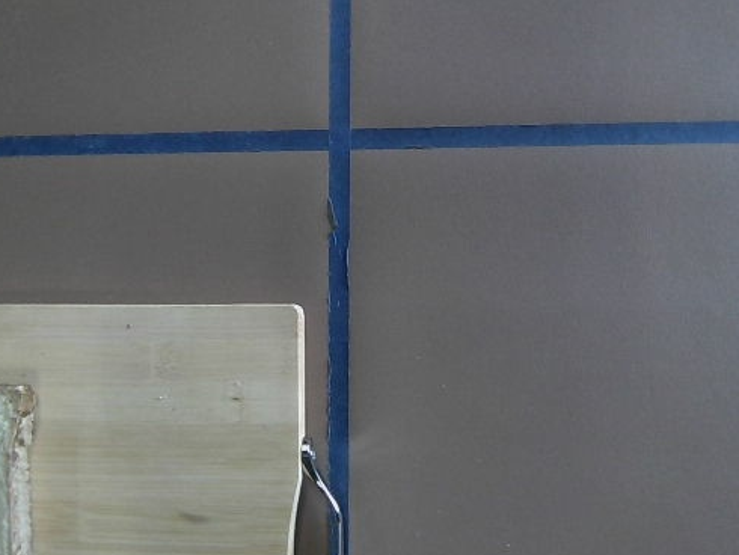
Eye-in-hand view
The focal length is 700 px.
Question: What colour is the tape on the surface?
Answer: Dark blue

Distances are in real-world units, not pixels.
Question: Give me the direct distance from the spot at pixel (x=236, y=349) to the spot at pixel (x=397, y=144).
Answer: 12.5 centimetres.

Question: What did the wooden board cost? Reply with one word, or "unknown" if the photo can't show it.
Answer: Unknown

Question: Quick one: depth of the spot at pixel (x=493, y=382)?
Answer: 33.1 centimetres.

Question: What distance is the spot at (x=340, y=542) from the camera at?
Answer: 33.1 centimetres.

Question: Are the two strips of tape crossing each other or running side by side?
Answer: The two strips of tape are crossing each other.

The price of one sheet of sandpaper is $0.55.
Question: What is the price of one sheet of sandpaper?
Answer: One sheet of sandpaper costs $0.55.

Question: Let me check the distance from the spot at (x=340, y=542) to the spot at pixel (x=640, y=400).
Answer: 15.7 centimetres.

